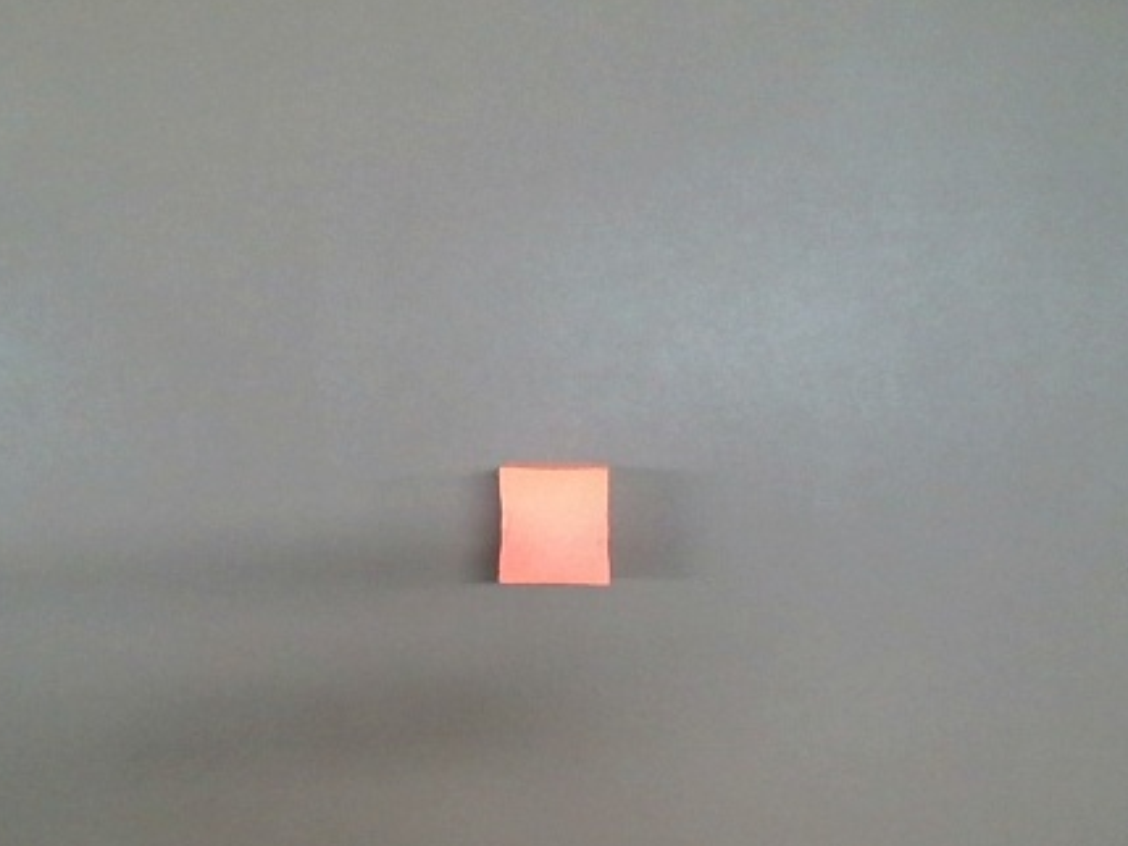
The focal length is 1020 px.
The physical width of the orange block at (x=556, y=505) comes out to six centimetres.
